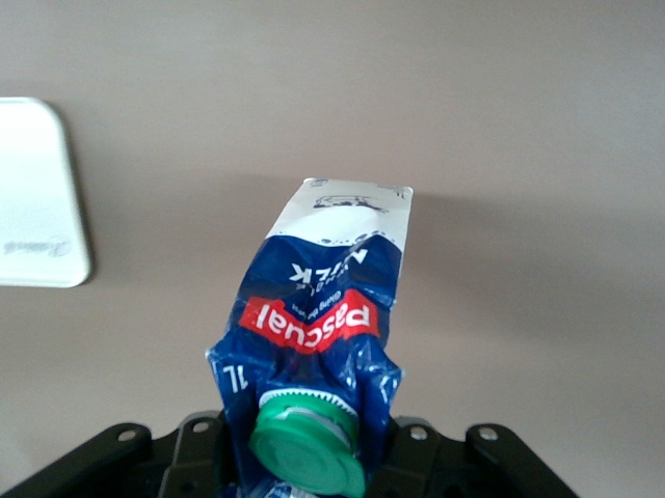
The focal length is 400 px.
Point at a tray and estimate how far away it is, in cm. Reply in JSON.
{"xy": [31, 197], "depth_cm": 47.0}
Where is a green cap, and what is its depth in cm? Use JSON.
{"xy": [307, 450], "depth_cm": 10.7}
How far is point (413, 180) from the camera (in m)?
0.41
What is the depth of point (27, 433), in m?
0.60
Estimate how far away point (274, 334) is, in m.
0.12
